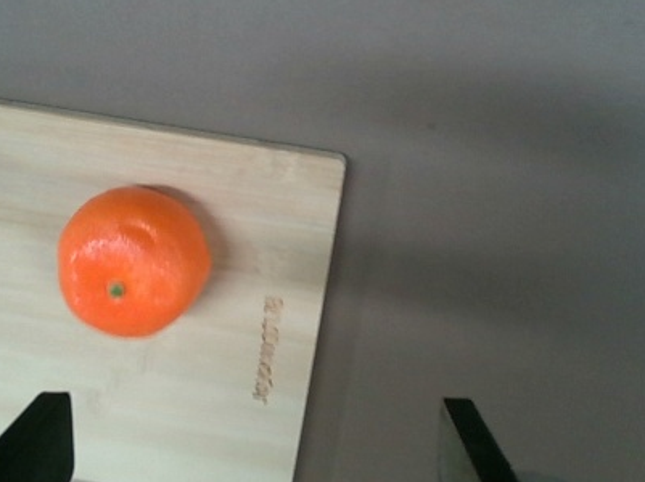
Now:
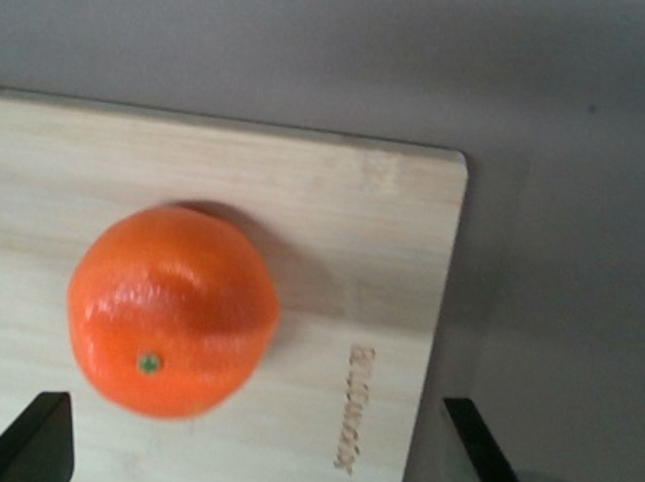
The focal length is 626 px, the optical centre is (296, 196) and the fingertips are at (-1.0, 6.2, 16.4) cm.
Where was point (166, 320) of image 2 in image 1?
[130, 258]
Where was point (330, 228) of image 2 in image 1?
[249, 206]
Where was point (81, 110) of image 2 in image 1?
[70, 117]
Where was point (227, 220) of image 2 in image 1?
[175, 198]
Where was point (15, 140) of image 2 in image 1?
[19, 138]
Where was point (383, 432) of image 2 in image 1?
[290, 367]
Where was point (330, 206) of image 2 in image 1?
[249, 190]
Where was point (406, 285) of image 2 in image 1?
[304, 249]
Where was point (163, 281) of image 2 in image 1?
[128, 231]
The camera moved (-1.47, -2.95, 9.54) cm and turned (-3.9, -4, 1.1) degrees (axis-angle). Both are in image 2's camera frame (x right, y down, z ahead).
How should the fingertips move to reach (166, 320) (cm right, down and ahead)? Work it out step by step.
In image 1: (130, 258)
Lens distortion: small
Without the rotation = (130, 258) rotated by (3.9, 4, -1.1) degrees = (177, 217)
Disparity in y = 217 − 320 = -103 px
Pixels from centre = 217 − 196 = 21 px
Depth = (focal length × move down − pixels from centre × move ahead) / disparity = (626 × (-2.95) − 21 × 9.54) / (-103) = (-1846.7 − 200.34) / (-103) = -2047.04 / (-103) = 19.9 cm
Right of the camera = (x − centre x) × depth / focal length = (166 − 296) × 19.9 / 626 = -4.1 cm
Down from the camera = (y − centre y) × depth / focal length = (320 − 196) × 19.9 / 626 = 3.9 cm
From the fingertips = (right, down, depth) − fingertips = (-4.1, 3.9, 19.9) − (-1.0, 6.2, 16.4) = (-3.1, -2.3, 3.5) cm
Would closing now pinch that exact spot? no
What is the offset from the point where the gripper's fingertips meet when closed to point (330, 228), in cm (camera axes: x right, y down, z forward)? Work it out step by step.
In image 1: (249, 206)
Lens distortion: small
Without the rotation = (249, 206) rotated by (3.9, 4, -1.1) degrees = (293, 164)
Disparity in y = 164 − 228 = -64 px
Pixels from centre = 164 − 196 = -32 px
Depth = (focal length × move down − pixels from centre × move ahead) / disparity = (626 × (-2.95) − (-32) × 9.54) / (-64) = (-1846.7 − (-305.28)) / (-64) = -1541.42 / (-64) = 24.1 cm
Right of the camera = (x − centre x) × depth / focal length = (330 − 296) × 24.1 / 626 = 1.3 cm
Down from the camera = (y − centre y) × depth / focal length = (228 − 196) × 24.1 / 626 = 1.2 cm
From the fingertips = (right, down, depth) − fingertips = (1.3, 1.2, 24.1) − (-1.0, 6.2, 16.4) = (2.3, -5.0, 7.7) cm
Would closing now pinch that exact spot? no
